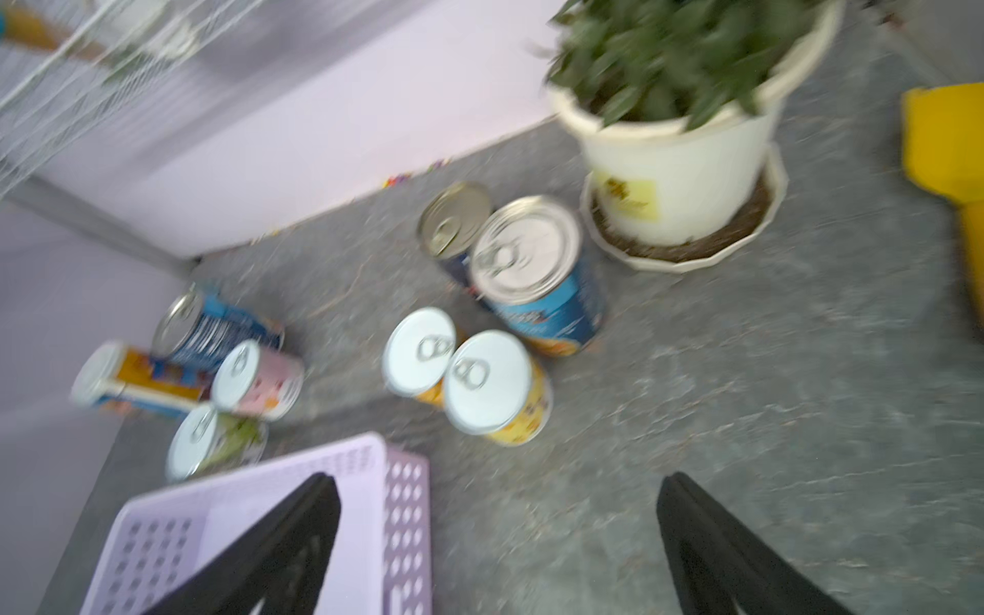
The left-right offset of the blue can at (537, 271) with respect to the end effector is 0.028 meters to the right.
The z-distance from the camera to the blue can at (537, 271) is 0.236 meters.
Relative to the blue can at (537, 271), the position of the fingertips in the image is lower.
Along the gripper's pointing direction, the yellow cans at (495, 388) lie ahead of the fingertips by 0.145 meters.
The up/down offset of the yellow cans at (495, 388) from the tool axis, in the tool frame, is 0.085 meters down.
